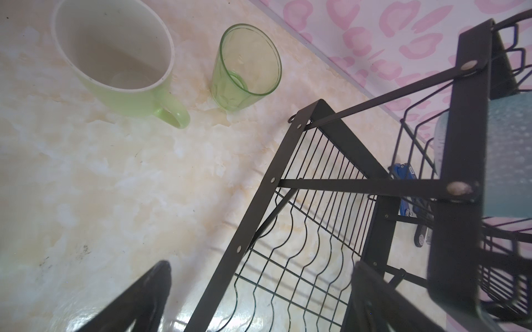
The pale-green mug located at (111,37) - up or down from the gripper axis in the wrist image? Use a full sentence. Pointing the TCP at the pale-green mug located at (111,37) means moving it in the image up.
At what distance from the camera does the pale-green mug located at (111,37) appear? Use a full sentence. The pale-green mug located at (111,37) lies at roughly 19.1 centimeters from the camera.
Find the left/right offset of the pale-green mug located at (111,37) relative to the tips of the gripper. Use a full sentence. The TCP must translate sideways to align with the pale-green mug located at (111,37), by 14.8 centimeters left.
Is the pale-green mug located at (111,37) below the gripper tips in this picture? No.
